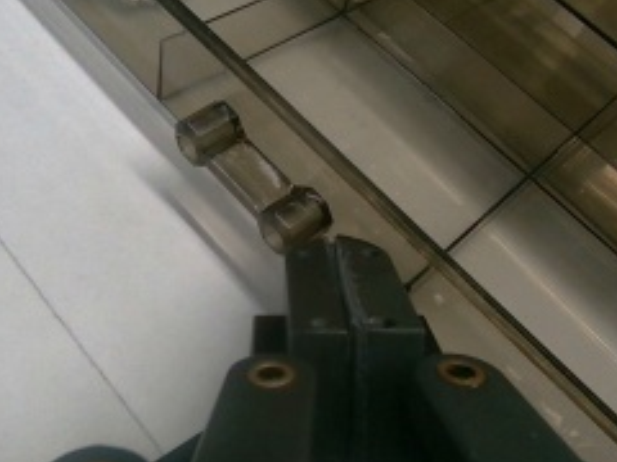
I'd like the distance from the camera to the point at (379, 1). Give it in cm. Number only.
17.1
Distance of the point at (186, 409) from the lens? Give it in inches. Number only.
3.8
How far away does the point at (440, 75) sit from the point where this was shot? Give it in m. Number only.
0.164
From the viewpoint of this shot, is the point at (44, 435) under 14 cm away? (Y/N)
Y
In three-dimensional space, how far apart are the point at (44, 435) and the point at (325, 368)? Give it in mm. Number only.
51
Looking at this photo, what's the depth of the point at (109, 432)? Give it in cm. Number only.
9.1
